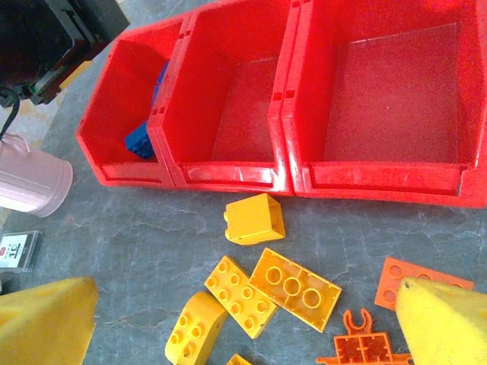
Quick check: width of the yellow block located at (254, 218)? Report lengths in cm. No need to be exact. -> 5 cm.
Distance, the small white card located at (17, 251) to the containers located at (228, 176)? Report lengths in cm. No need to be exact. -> 36 cm.
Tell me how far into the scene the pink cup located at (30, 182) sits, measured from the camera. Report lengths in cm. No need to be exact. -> 39 cm.
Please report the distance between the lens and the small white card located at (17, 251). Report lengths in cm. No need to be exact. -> 42 cm.
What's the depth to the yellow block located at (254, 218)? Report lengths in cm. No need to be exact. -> 24 cm.
